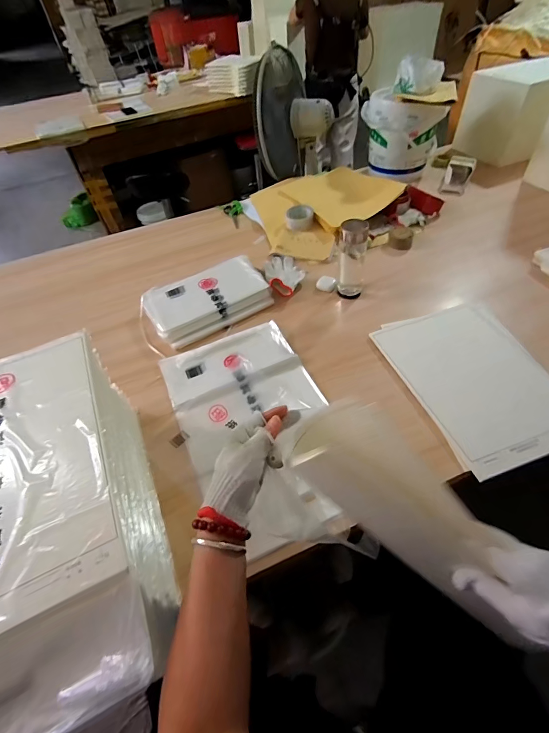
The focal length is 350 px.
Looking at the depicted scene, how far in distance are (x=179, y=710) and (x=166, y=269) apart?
3.566ft

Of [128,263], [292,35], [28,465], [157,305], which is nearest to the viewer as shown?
[28,465]

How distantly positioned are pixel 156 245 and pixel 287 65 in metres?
0.836

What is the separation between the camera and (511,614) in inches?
13.56

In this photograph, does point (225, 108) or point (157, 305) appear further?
point (225, 108)

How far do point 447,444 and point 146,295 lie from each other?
0.801m

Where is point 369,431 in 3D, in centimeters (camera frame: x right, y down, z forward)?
(10.1, 6.9, 37.5)

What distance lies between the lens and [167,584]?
1.652ft

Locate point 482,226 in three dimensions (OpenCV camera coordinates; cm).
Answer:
(59.8, -40.2, 101.0)

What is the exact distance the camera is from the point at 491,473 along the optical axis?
58.4cm

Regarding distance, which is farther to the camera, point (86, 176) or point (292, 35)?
point (86, 176)

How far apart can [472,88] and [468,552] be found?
5.323 feet

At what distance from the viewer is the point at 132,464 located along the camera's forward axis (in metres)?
0.589

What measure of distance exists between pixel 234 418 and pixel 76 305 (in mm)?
655

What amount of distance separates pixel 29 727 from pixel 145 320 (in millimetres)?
765

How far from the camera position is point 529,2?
167.7cm

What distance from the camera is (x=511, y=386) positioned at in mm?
706

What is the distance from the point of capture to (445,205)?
1159 mm

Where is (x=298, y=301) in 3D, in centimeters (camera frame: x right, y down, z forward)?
(6.4, -17.1, 92.4)

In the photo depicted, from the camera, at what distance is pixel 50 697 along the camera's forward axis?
0.306 meters

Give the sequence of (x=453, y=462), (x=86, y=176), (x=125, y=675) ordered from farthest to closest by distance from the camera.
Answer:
(x=86, y=176)
(x=453, y=462)
(x=125, y=675)

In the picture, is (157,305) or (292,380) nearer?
(292,380)

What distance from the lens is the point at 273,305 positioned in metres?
0.911
